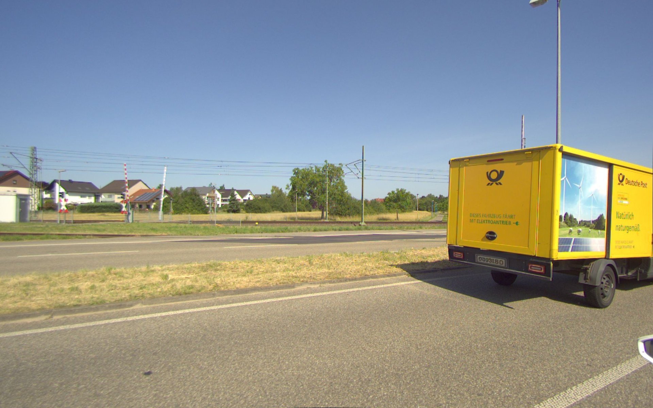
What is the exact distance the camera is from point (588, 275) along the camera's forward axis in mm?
5753

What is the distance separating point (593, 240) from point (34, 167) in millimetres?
54120

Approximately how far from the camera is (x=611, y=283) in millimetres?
6751

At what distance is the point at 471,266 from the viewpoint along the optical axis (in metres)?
4.23

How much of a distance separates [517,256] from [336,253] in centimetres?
633

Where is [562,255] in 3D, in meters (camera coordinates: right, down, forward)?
(3.24, 0.66, 4.65)

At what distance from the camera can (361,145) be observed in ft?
121

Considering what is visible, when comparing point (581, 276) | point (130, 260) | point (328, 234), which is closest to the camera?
point (581, 276)

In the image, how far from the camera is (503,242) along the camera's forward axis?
393cm

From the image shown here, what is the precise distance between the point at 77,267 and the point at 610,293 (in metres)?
11.3

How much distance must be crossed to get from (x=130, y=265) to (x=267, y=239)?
7.77m

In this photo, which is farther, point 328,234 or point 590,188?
point 328,234

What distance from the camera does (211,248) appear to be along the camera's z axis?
39.3 feet

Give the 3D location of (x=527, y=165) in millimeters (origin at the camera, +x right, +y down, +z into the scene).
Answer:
(2486, -492, 4197)

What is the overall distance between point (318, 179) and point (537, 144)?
5203cm

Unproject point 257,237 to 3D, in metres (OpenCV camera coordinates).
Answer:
(-3.49, 1.44, 16.29)

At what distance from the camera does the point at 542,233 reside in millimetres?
4368

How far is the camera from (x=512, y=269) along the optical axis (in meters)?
4.73

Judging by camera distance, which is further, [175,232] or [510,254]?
[175,232]

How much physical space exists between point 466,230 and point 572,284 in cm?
195

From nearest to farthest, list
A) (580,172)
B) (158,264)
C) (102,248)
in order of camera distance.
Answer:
(580,172)
(158,264)
(102,248)

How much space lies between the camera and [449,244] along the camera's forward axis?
4.47 metres

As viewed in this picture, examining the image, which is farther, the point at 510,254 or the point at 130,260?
the point at 130,260
